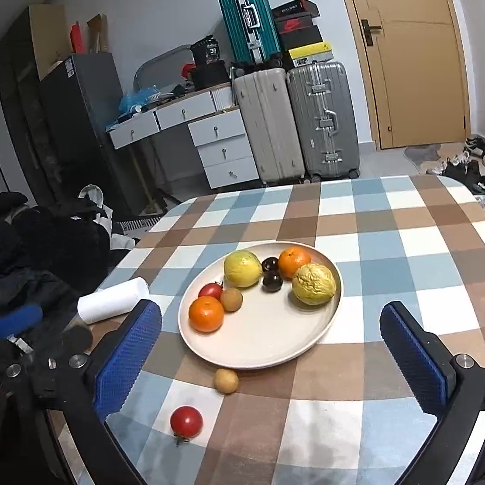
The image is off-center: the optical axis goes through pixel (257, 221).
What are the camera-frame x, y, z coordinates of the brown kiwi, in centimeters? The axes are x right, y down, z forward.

(-4.7, 8.2, 30.9)

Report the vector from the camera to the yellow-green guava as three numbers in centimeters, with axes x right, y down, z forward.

(-3.5, 4.7, 33.1)

